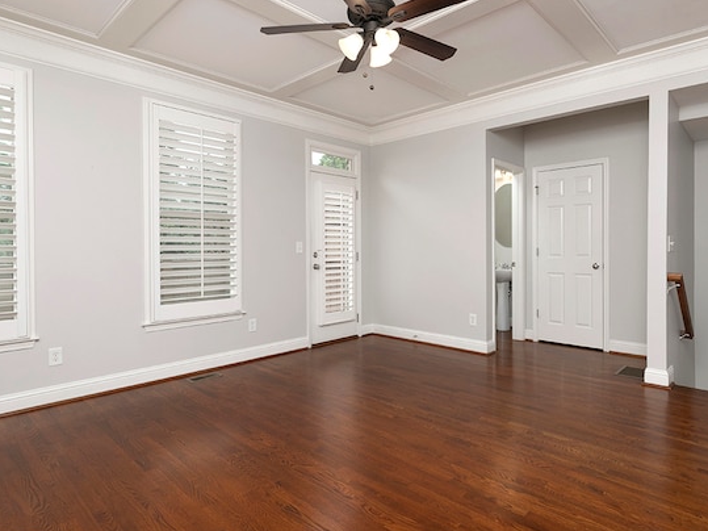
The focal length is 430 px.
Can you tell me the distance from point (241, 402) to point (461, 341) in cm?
264

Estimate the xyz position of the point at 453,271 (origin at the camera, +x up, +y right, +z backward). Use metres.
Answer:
(-0.07, 1.18, -5.06)

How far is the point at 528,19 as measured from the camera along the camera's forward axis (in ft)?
9.77

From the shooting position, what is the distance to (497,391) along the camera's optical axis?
362 centimetres

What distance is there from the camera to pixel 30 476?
2379mm

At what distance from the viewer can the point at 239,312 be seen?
4527 millimetres

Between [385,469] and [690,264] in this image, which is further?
[690,264]

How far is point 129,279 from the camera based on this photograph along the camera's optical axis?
3787 millimetres

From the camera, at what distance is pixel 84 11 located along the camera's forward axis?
295cm

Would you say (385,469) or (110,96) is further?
(110,96)

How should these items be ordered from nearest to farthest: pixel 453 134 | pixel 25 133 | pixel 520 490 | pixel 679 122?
pixel 520 490
pixel 25 133
pixel 679 122
pixel 453 134

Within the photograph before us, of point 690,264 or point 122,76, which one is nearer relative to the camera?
point 122,76

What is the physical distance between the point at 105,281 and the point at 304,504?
8.52ft

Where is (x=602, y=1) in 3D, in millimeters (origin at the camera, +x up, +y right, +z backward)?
(1745, 1646, -2761)

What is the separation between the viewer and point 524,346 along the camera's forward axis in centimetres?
515

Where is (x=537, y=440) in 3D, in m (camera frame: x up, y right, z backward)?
(-1.08, 1.14, -2.68)

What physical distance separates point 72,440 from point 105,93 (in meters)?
2.67

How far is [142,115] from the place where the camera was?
3.82 meters

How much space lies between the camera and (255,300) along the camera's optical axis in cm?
468

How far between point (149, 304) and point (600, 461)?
11.8 ft

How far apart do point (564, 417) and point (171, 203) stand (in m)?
3.69

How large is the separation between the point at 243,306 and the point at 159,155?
167 centimetres

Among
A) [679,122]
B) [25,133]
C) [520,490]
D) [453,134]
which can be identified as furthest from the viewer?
[453,134]
